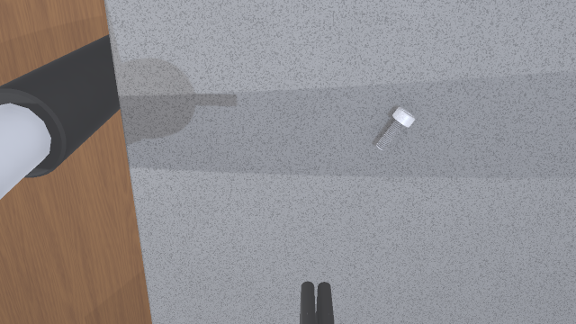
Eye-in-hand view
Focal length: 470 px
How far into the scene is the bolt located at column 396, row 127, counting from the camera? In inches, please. 17.0
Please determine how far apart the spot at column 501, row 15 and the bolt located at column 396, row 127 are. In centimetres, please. 12.9
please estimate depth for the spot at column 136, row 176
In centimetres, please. 47.5
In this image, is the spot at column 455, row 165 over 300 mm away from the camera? Yes.
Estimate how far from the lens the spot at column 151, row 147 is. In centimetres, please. 46.1
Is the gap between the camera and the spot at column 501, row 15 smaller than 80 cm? Yes.
